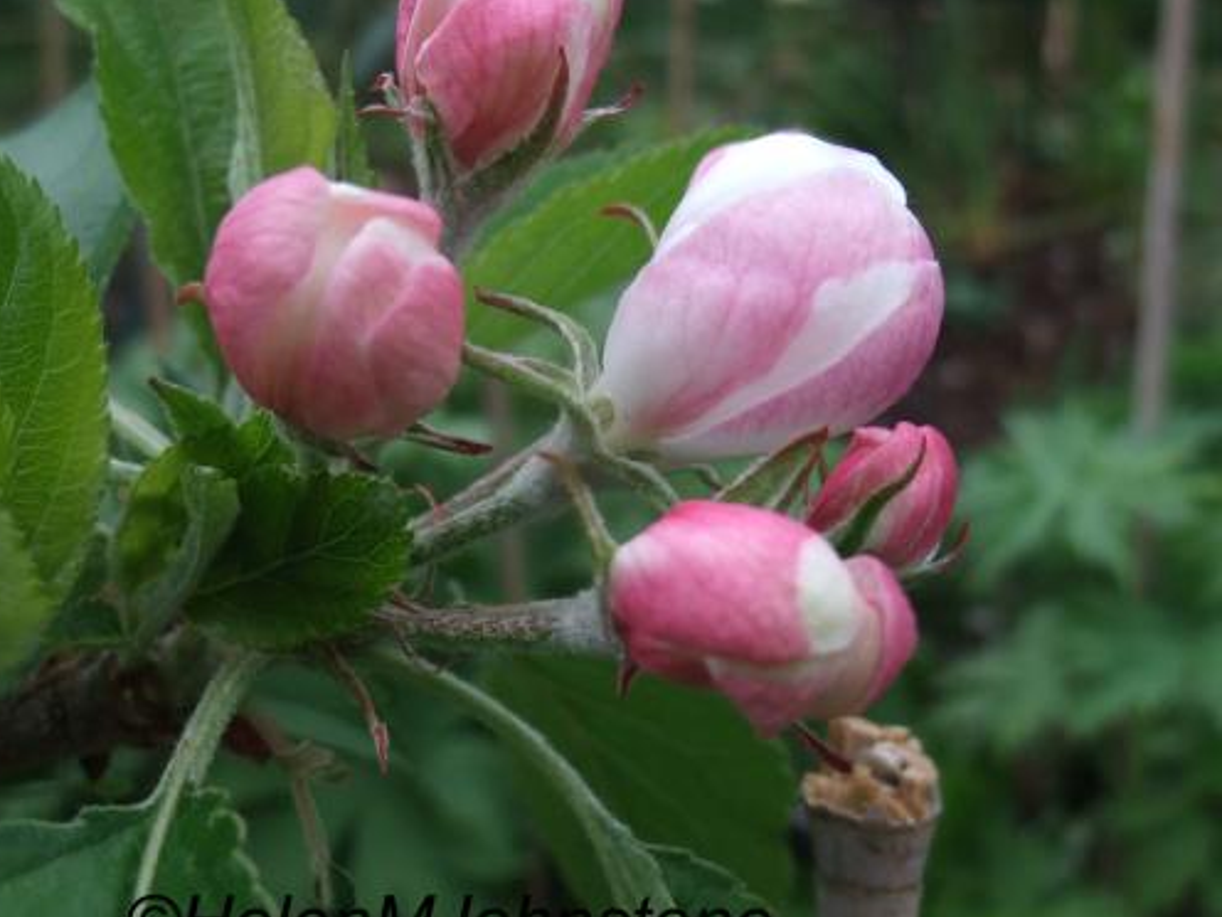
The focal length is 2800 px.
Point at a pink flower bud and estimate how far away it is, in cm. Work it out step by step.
Location: (772, 304)
Endpoints: (617, 444), (902, 188)
Apparent size = sqrt((902 - 617)**2 + (444 - 188)**2) = 383 px
Real size ~ 2.0 cm
Distance from the camera = focal length * real size / apparent size = 2800 * 2.0 / 383 = 14.6 cm
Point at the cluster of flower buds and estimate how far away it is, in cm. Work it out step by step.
Location: (678, 348)
Endpoints: (397, 104), (915, 629)
Apparent size = sqrt((915 - 397)**2 + (629 - 104)**2) = 738 px
Real size ~ 3.8 cm
Distance from the camera = focal length * real size / apparent size = 2800 * 3.8 / 738 = 14.4 cm
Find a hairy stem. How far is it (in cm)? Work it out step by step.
Location: (511, 624)
Endpoints: (380, 622), (612, 632)
Apparent size = sqrt((612 - 380)**2 + (632 - 622)**2) = 232 px
Real size ~ 1.2 cm
Distance from the camera = focal length * real size / apparent size = 2800 * 1.2 / 232 = 14.5 cm
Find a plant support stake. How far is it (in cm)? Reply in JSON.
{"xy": [870, 891], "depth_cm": 16.8}
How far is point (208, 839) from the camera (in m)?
0.14
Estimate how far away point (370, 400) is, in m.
0.14
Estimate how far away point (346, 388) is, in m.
0.14
